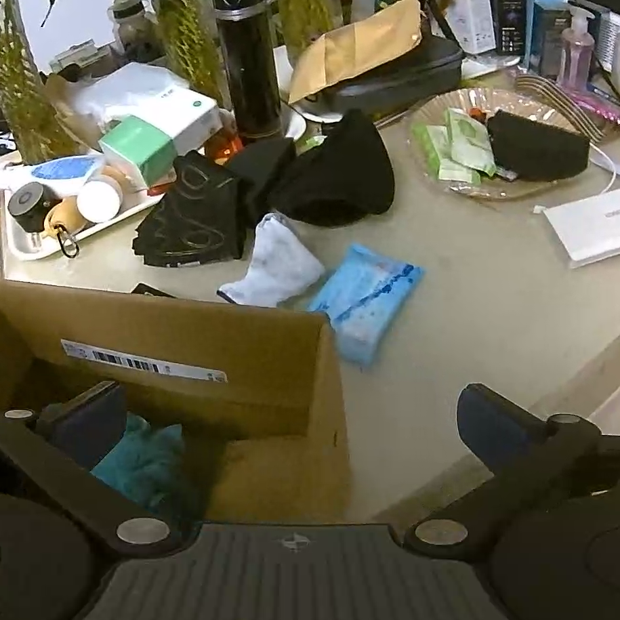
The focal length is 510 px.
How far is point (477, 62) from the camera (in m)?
0.784
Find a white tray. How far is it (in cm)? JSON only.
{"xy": [30, 249], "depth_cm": 60.0}
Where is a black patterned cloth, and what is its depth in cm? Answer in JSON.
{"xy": [193, 215], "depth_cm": 55.7}
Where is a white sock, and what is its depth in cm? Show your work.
Location: (271, 262)
Opposite edges: (250, 256), (306, 290)
Apparent size = √((306 − 250)² + (290 − 256)²) = 66 px
True size ≈ 6.2 cm
Depth = focal length × true size ÷ apparent size = 510 × 6.2 ÷ 66 = 47.9 cm
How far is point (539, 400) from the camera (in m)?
0.390
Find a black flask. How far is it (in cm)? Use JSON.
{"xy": [247, 59], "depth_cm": 59.6}
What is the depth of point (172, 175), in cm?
62.6
